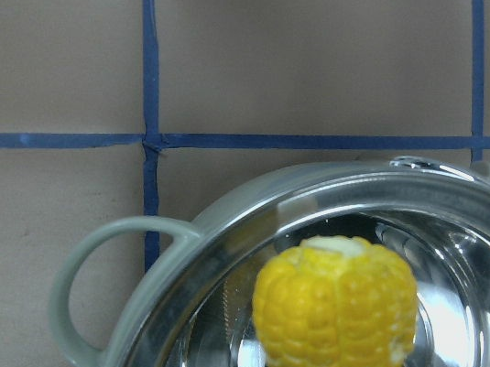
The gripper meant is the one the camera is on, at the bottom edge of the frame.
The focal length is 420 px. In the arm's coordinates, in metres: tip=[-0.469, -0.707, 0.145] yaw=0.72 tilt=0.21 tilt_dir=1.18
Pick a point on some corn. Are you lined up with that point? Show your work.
Corn: at (334, 300)
Spot straight below the gripper: (328, 358)
Offset right in the picture ~ -0.010 m
Offset up in the picture ~ 0.034 m
Picture right, in the arm's axes = (cos(yaw), sin(yaw)) = (cos(0.72), sin(0.72)) = (0.752, 0.659)
Picture up, in the arm's axes = (-sin(yaw), cos(yaw)) = (-0.659, 0.752)
Move = offset right * picture right + offset up * picture up = -0.010 * (0.752, 0.659) + 0.034 * (-0.659, 0.752) = (-0.030, 0.019) m
Goal = tip + move = (-0.469, -0.707) + (-0.030, 0.019) = (-0.499, -0.688) m
Distance to move = sqrt((-0.030)**2 + 0.019**2) = 0.036 m
Lined up (within 0.02 m)? 0.036 >= 0.02, so no
